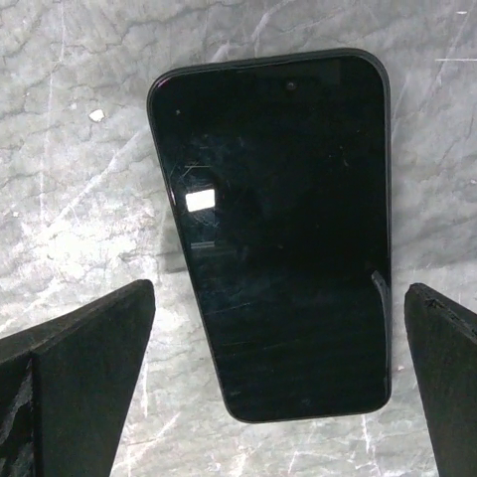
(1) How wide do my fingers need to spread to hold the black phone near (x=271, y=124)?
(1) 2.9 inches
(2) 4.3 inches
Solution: (1)
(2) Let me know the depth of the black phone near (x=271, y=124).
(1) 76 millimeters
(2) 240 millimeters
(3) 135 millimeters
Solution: (3)
